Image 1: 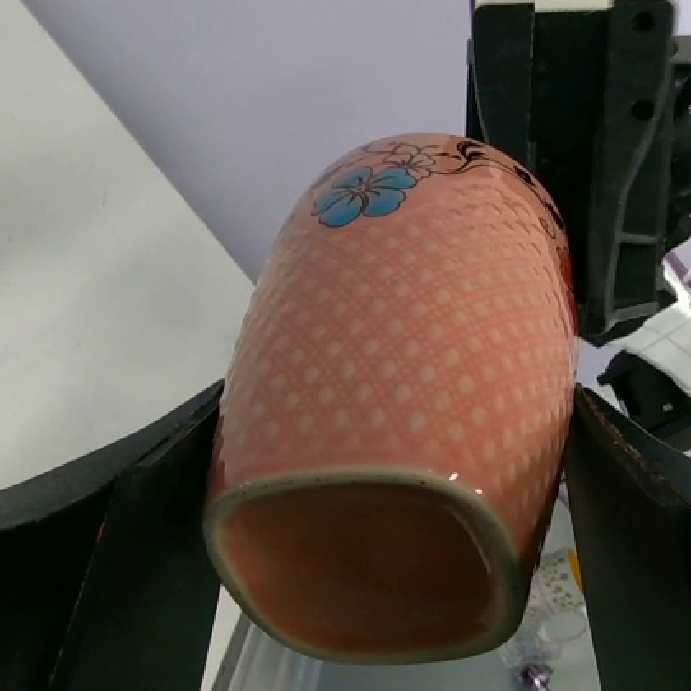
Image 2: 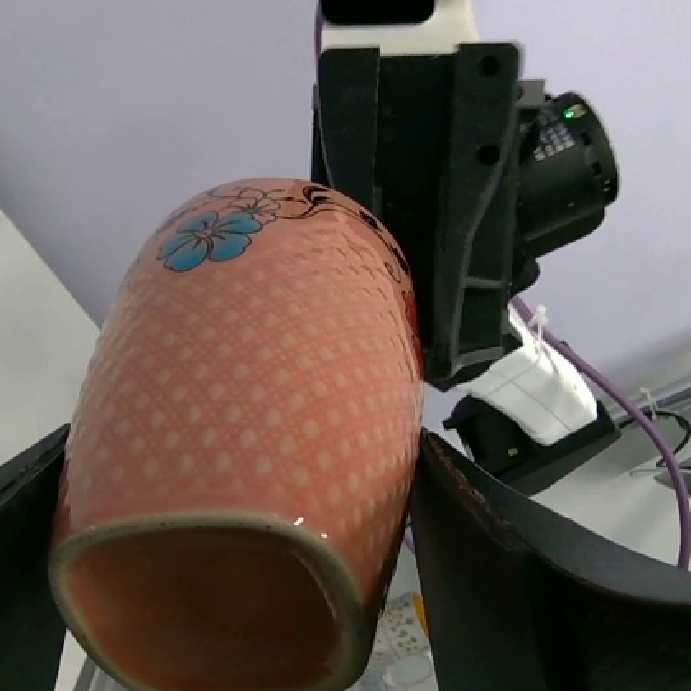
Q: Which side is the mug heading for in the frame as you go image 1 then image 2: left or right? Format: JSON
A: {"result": "left"}
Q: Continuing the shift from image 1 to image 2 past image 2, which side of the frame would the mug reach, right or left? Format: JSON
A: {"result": "left"}
